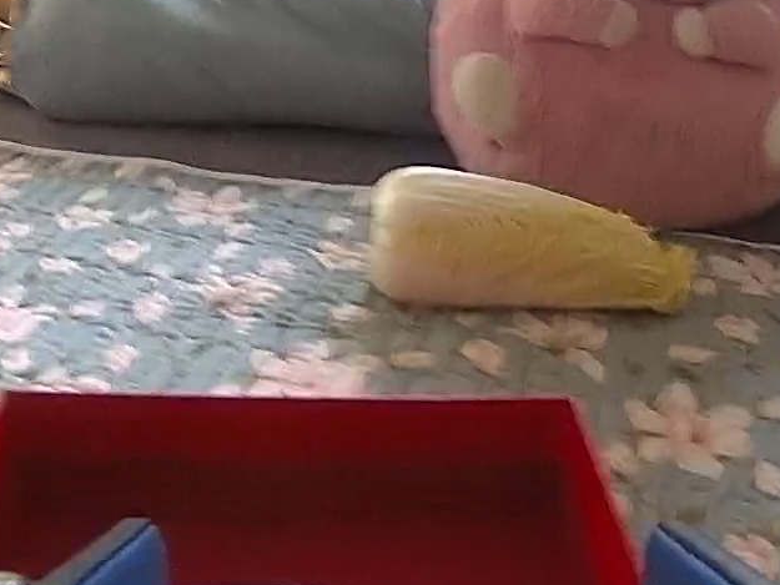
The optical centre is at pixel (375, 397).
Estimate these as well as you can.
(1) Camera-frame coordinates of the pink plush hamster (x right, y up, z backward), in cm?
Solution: (15.9, 22.1, -64.1)
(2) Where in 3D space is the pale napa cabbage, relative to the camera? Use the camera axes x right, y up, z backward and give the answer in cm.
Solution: (6.5, 3.0, -54.0)
